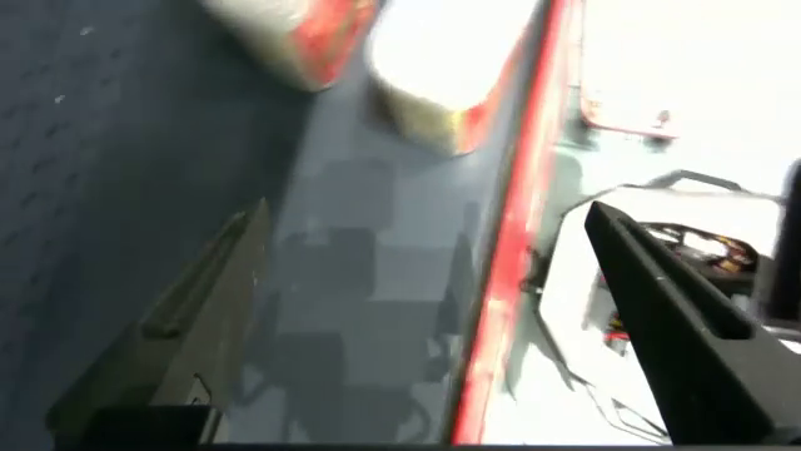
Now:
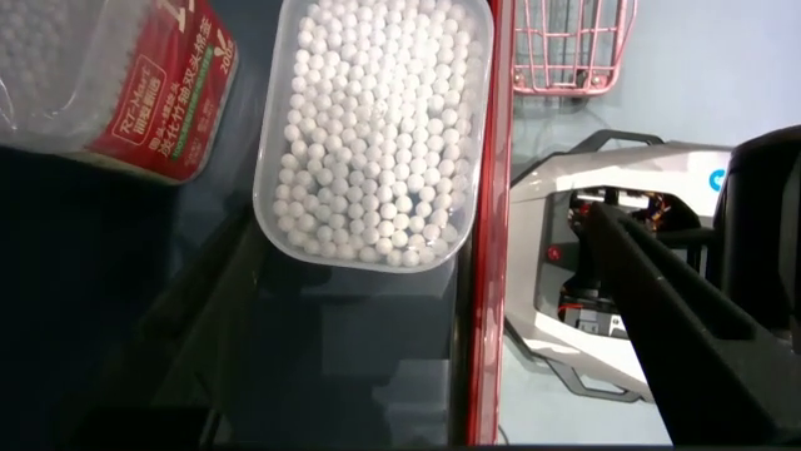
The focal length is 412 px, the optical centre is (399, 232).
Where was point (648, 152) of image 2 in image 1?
[725, 197]
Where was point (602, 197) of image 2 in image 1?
[668, 235]
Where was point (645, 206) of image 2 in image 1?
[714, 251]
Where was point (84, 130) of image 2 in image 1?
[293, 18]
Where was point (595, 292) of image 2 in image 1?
hidden
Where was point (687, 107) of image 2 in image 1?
[780, 162]
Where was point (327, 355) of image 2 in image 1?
[395, 218]
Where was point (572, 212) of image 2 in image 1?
hidden
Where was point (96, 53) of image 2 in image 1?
out of view
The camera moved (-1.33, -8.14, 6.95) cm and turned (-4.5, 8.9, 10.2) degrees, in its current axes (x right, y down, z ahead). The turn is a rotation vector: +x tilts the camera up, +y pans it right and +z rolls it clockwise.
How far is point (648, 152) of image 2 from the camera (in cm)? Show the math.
Match in image 1: (725, 197)
Lens distortion: small
With the camera's turn undone = (725, 197) rotated by (4.5, -8.9, -10.2) degrees = (623, 122)
Parallax in y = 122 - 152 = -30 px
Pixels from centre = 122 - 232 = -110 px
Depth = (focal length * move down - pixels from centre * move ahead) / parallax = (412 * (-8.14) - (-110) * 6.95) / (-30) = (-3353.68 - (-764.5)) / (-30) = -2589.18 / (-30) = 86.3 cm
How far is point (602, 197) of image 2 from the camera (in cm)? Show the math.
Match in image 1: (668, 235)
Lens distortion: small
With the camera's turn undone = (668, 235) rotated by (4.5, -8.9, -10.2) degrees = (580, 165)
Parallax in y = 165 - 197 = -32 px
Pixels from centre = 165 - 232 = -67 px
Depth = (focal length * move down - pixels from centre * move ahead) / parallax = (412 * (-8.14) - (-67) * 6.95) / (-32) = (-3353.68 - (-465.65)) / (-32) = -2888.03 / (-32) = 90.3 cm
